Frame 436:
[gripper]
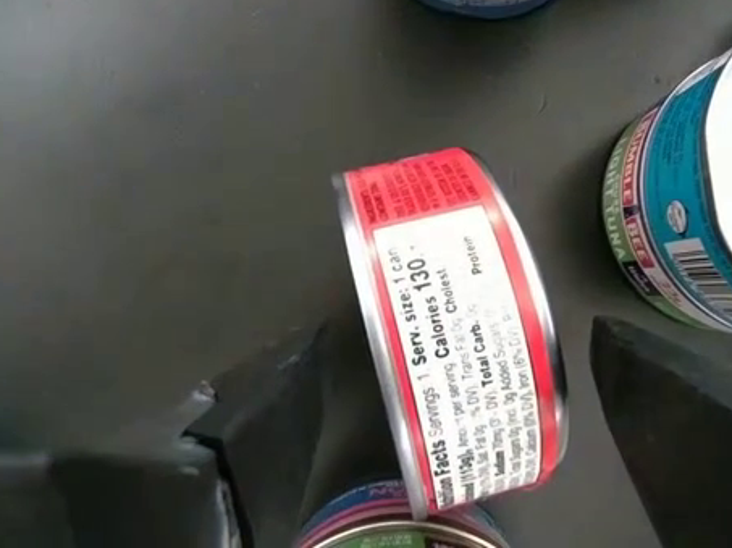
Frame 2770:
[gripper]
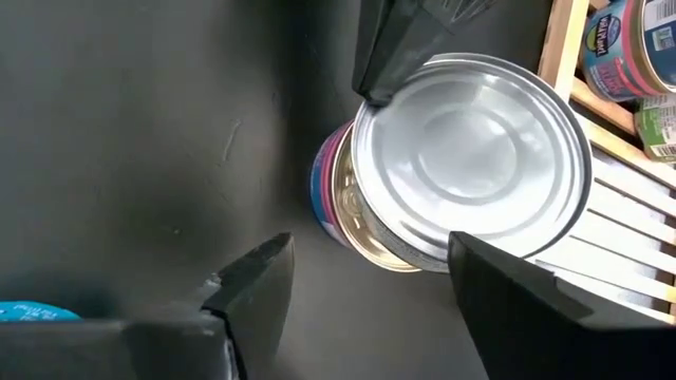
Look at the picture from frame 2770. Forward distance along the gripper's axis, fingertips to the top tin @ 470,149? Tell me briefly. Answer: 3.1 cm ahead.
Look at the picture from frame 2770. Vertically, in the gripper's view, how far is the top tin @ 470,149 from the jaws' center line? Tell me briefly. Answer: Approximately 2.4 cm up.
